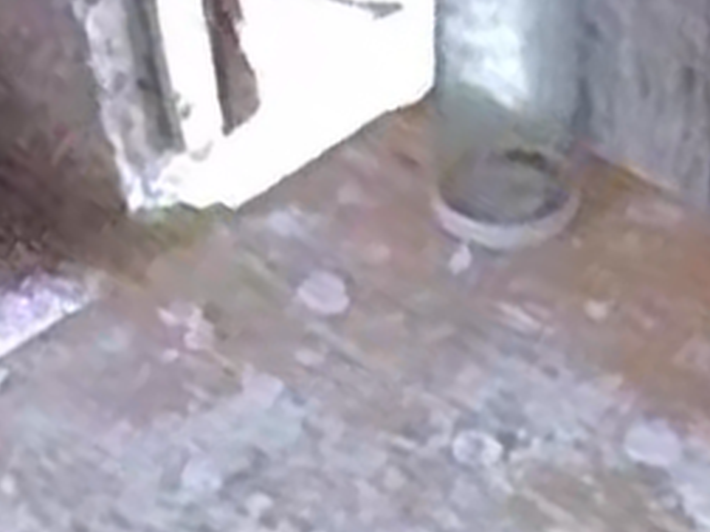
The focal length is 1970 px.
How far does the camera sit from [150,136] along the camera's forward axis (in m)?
2.030

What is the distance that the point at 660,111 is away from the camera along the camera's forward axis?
4.068ft

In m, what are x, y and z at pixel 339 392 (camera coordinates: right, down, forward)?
(-0.006, 0.049, 0.759)

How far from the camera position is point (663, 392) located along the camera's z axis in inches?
29.59

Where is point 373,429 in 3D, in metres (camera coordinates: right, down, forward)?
(0.007, 0.061, 0.743)

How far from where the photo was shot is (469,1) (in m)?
0.794

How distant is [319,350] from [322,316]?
0.019 meters

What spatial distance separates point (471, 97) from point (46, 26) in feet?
3.904

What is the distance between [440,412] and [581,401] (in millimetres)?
54

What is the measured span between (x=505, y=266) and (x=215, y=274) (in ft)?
0.388

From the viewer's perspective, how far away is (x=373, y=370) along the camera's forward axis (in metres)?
0.769

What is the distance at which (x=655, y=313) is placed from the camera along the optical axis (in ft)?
2.572

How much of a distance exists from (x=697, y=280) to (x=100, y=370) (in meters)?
0.242

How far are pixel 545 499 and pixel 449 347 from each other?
0.089 metres

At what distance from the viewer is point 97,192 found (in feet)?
6.689

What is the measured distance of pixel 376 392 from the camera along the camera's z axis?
0.758m

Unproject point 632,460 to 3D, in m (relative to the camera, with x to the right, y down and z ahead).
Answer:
(0.103, 0.072, 0.725)

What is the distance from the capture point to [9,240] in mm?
2076
